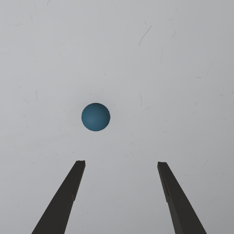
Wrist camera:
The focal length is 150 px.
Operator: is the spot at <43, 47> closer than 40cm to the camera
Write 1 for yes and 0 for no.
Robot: 1
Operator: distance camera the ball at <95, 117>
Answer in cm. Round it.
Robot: 20cm
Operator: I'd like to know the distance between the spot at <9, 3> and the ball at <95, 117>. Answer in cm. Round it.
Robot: 17cm
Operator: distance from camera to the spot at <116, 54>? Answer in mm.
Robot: 202mm
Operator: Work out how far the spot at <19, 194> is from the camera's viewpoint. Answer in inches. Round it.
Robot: 15in
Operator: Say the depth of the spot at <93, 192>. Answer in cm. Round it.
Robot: 35cm
